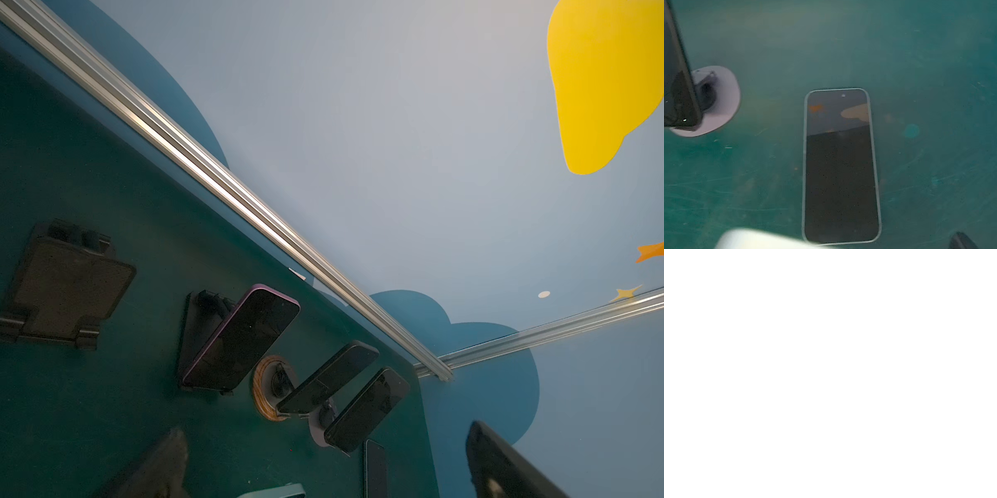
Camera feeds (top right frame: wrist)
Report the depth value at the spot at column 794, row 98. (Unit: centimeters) approximately 30.3 cm
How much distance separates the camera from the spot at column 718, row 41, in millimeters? approximately 341 mm
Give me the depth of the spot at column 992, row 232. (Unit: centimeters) approximately 23.9 cm
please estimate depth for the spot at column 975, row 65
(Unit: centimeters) approximately 30.9 cm
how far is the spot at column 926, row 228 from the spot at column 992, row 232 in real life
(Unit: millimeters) approximately 60 mm
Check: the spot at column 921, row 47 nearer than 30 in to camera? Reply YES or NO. YES
